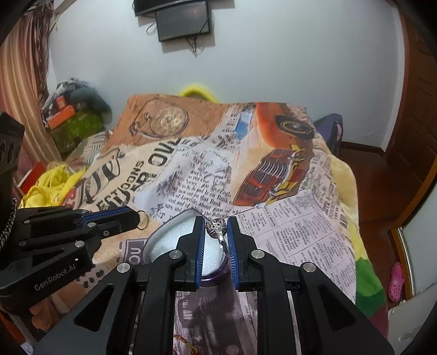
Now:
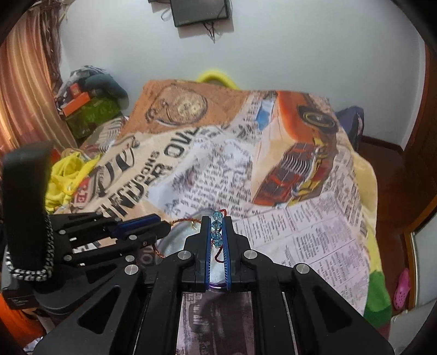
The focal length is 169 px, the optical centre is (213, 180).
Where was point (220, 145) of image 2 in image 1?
[201, 153]
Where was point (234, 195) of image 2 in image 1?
[215, 198]
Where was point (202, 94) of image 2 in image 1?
[183, 108]
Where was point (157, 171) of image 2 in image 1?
[142, 179]
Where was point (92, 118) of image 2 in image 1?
[77, 132]
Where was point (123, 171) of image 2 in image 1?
[109, 180]
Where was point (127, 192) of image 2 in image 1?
[114, 198]
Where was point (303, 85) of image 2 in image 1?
[282, 96]
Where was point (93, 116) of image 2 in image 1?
[78, 130]
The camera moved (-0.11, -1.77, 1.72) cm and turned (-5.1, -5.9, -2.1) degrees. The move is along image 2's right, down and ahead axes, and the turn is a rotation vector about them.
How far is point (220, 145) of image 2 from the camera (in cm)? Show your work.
In image 1: (201, 153)
Lens distortion: small
Without the rotation = (201, 153) rotated by (5.1, 5.9, 2.1) degrees = (220, 137)
Shift in y = 137 - 145 = -8 px, too small to triangulate
Depth by eye: about 29.1 cm
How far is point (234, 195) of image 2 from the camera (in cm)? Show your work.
In image 1: (215, 198)
Lens distortion: small
Without the rotation = (215, 198) rotated by (5.1, 5.9, 2.1) degrees = (232, 183)
Shift in y = 183 - 195 = -12 px
Pixels from centre = 183 - 180 = 3 px
Depth = (focal length * move down - pixels from centre * move ahead) / shift = (169 * (-1.77) - 3 * 1.72) / (-12) = (-299.13 - 5.16) / (-12) = -304.29 / (-12) = 25.4 cm
